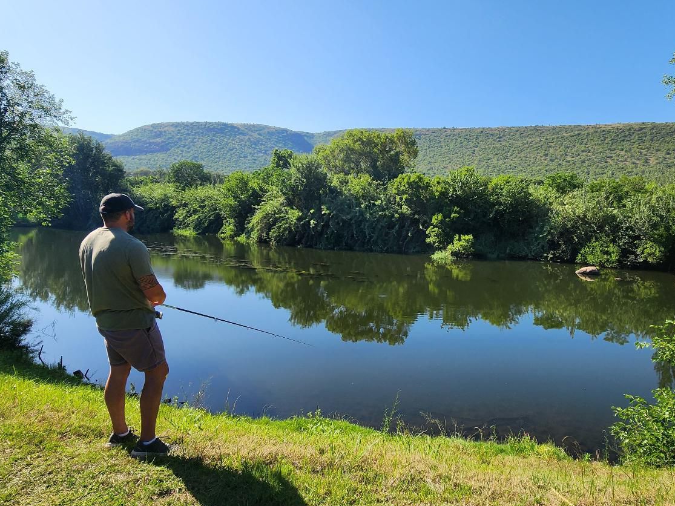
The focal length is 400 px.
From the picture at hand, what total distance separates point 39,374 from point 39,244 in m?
33.4

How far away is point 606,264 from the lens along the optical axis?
968 inches

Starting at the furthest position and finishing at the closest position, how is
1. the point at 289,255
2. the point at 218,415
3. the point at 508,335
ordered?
the point at 289,255, the point at 508,335, the point at 218,415

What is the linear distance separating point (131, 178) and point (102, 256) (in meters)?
72.9

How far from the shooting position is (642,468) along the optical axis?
405 centimetres

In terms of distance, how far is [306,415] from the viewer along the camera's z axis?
7361 mm

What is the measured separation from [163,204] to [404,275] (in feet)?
133

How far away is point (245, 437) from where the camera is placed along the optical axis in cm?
429

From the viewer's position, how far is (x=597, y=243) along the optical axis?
1004 inches

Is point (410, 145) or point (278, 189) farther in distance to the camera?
point (410, 145)

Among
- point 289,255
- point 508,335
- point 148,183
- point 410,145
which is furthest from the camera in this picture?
point 148,183

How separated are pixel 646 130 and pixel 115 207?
8799cm

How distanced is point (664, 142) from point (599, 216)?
2081 inches

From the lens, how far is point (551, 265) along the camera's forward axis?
2681 cm

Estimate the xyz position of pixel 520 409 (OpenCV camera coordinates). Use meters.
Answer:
(3.64, 3.07, 7.33)

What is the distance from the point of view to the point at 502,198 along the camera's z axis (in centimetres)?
3056

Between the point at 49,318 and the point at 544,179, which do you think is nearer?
the point at 49,318

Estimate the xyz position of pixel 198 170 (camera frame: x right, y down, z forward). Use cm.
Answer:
(-2419, -1499, 7647)

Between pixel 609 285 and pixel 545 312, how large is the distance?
26.6 feet

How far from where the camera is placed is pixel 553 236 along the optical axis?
28.4 meters

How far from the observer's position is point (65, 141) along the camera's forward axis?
14.2m

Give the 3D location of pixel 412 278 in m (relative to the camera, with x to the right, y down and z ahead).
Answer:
(4.55, 1.46, 22.76)

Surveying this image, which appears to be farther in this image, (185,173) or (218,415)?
(185,173)
